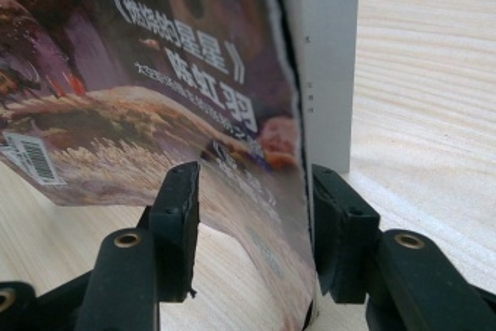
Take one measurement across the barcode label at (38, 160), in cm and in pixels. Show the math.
Actual size ≈ 3.8 cm
Edges: (4, 132), (62, 180)
Size in the image = √((62 − 4)² + (180 − 132)²) = 75 px
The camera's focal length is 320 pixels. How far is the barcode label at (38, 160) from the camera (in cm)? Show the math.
Distance = focal length × actual size ÷ size in the image = 320 × 3.8 ÷ 75 = 16.2 cm
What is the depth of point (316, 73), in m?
0.122
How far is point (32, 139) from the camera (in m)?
0.156
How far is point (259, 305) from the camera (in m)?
0.140
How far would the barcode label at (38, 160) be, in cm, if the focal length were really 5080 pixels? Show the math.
Distance = focal length × actual size ÷ size in the image = 5080 × 3.8 ÷ 75 = 257.4 cm
